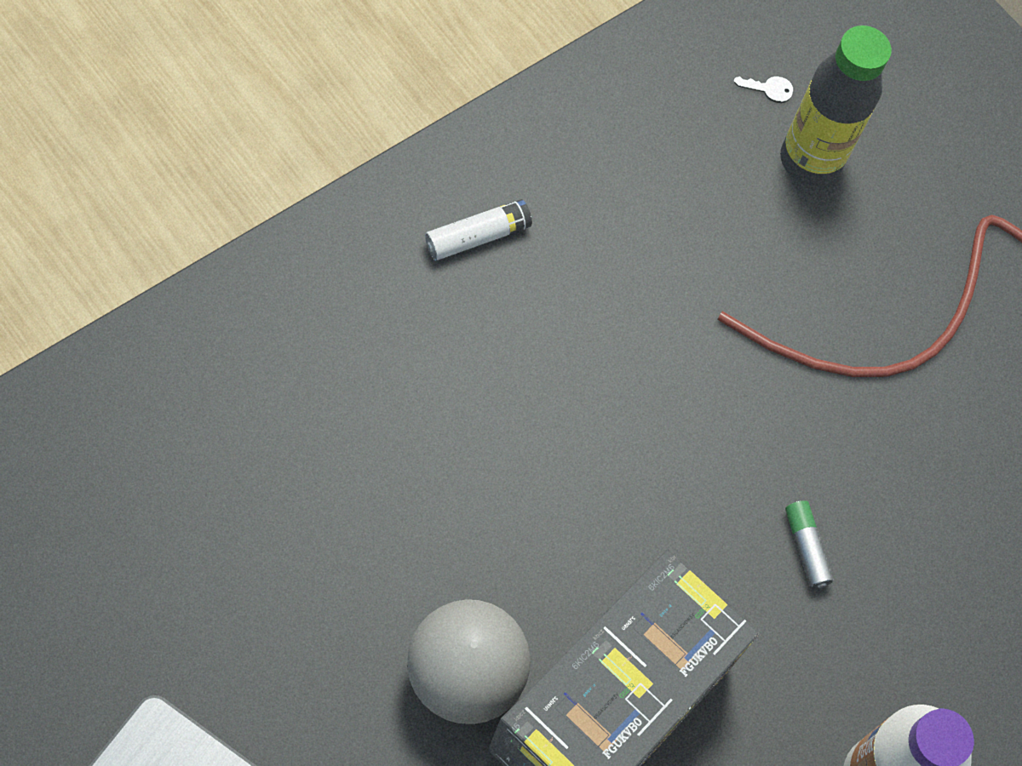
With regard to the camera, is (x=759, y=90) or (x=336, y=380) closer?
(x=336, y=380)

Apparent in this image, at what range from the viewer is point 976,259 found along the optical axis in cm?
113.1

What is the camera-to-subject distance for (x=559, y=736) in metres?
0.909

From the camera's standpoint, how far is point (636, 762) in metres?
0.908

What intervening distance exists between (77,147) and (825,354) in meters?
1.019

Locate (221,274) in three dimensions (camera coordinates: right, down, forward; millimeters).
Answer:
(-176, -66, 1079)

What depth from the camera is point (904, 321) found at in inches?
43.87

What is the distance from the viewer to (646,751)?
0.911 meters

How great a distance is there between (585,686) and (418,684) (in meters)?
0.091

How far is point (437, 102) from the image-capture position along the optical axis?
1.921 metres

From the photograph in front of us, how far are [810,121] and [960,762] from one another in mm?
407

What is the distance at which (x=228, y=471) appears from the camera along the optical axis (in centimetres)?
102.9

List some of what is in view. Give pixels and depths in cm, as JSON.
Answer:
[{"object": "key", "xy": [769, 88], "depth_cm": 117.2}]

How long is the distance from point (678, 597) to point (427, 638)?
135mm

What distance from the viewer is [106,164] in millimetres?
1849

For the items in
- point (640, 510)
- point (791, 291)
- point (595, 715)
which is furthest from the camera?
point (791, 291)

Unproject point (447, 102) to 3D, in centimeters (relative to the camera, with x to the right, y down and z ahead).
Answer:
(-6.9, -30.3, 192.2)

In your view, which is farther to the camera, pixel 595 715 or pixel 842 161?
pixel 842 161
